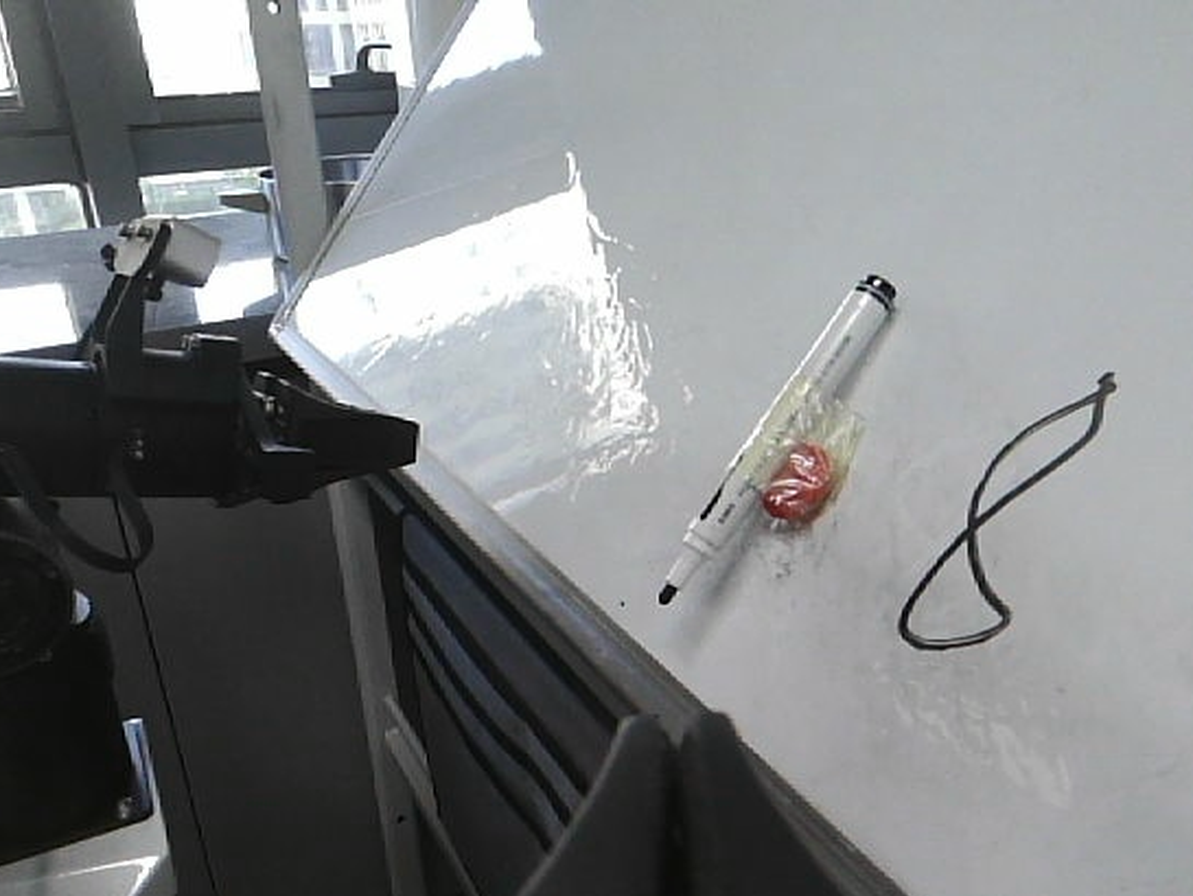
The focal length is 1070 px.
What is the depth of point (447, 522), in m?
0.562
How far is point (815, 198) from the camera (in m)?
0.441
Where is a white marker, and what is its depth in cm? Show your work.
Location: (867, 307)
Edge pixels: (662, 603), (886, 281)
Apparent size = √((886 - 662)² + (603 - 281)²) = 392 px
Real size ≈ 14.3 cm
Distance = focal length · real size / apparent size = 1070 · 14.3 / 392 = 39.0 cm
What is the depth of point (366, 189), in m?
0.871
